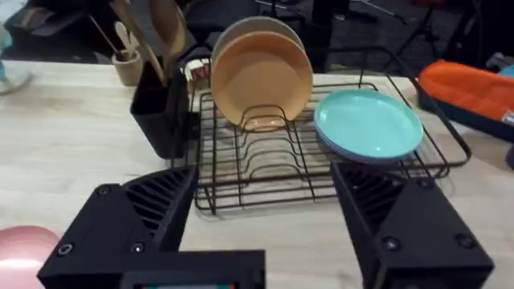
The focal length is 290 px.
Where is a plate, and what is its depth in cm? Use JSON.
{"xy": [370, 127], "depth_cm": 51.3}
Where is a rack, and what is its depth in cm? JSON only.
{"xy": [265, 168], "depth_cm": 49.1}
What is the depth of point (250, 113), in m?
0.54
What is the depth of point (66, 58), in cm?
130.4
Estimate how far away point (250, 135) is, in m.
0.54
